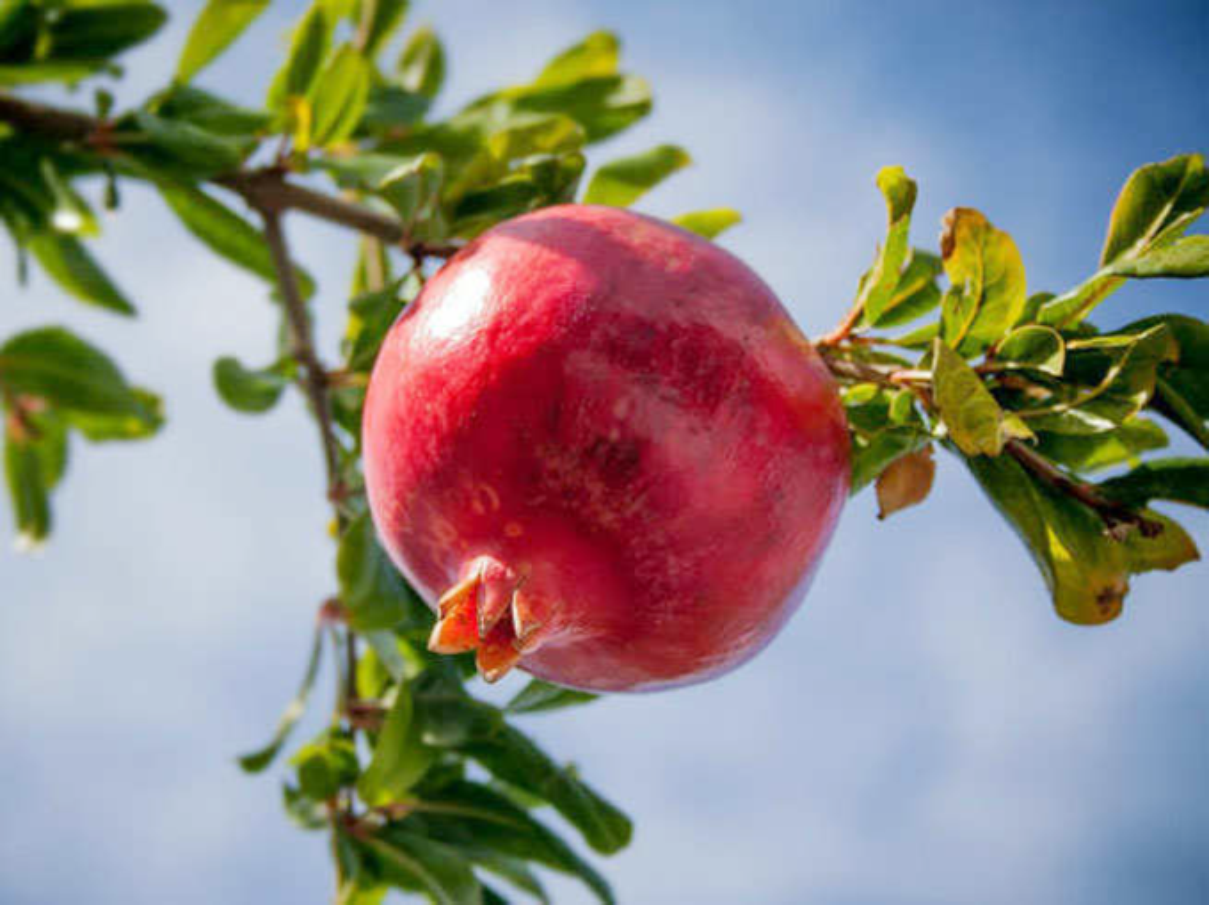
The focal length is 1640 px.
What's the as-the-crow-flies distance from the red pomegranate at [603, 454] to the yellowing leaf at [982, 276]?
I'd say 8.9 centimeters.

Camera distance of the narrow leaf at [891, 244]?
Somewhere near 32.6 centimeters.

What's the camera depth reading for the yellowing leaf at [982, 276]?
Around 31.8 centimeters.

How far does the red pomegranate at [603, 454] lie from the point of view of this shot?
Its depth is about 28.1 centimeters.

Let me know the depth of the spot at pixel [802, 415].
29.8 centimeters from the camera.

Depth to the spot at pixel [751, 603], please.
Looks like 29.8 centimeters.

How far away does the spot at pixel [724, 566] sit from the point where this was shot?
Estimated at 28.9 centimeters.

Please give distance of the spot at pixel [724, 566] from the narrow leaf at [891, 244].
Looks like 8.0 centimeters.

